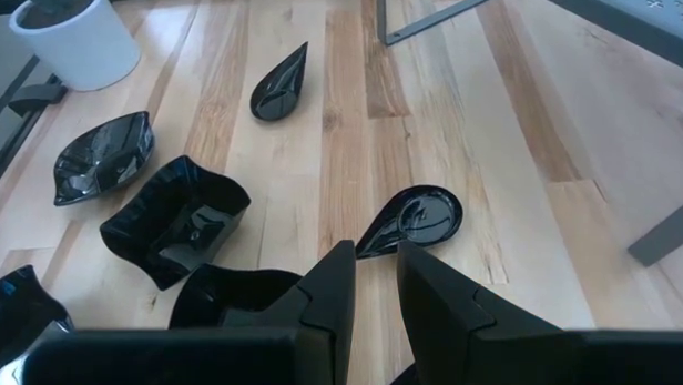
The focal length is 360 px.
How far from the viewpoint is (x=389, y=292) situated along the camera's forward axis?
9.67 inches

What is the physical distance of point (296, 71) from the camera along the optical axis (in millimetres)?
363

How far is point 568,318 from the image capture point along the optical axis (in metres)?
0.222

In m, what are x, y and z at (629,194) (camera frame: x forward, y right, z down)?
(0.264, 0.214, 0.002)

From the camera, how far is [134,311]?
10.22 inches

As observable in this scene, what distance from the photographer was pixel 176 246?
27.2cm

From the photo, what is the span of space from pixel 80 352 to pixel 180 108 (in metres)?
0.389

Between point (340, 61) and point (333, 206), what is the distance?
185 millimetres

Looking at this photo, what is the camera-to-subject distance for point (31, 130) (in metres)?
0.389

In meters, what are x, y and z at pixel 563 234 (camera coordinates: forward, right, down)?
(0.253, 0.158, 0.030)

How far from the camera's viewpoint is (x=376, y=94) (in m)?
0.356

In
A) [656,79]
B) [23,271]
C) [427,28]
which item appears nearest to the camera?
[23,271]

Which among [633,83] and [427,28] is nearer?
[633,83]

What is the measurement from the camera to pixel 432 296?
0.075m

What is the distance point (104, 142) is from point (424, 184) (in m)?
0.292

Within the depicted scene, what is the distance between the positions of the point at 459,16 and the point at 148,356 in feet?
1.530

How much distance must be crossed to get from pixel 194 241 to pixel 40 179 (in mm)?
200

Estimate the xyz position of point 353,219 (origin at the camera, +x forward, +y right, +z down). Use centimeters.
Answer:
(28.1, 0.9, 2.1)

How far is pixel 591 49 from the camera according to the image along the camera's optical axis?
0.357 m

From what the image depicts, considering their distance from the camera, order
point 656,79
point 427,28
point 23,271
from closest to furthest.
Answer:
point 23,271 < point 656,79 < point 427,28

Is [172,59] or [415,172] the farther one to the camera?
[172,59]

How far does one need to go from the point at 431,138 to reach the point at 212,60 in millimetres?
276

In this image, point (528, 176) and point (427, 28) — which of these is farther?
point (427, 28)
